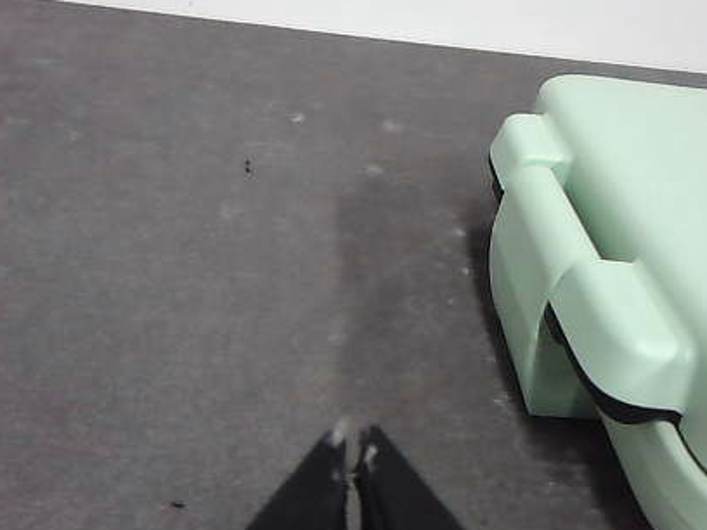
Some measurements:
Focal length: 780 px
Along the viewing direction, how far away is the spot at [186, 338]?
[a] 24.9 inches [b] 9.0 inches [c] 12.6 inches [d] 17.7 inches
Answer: c
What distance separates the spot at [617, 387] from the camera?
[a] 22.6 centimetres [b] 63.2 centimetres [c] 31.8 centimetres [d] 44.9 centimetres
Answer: a
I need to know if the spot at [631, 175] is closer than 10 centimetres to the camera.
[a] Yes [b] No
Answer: b
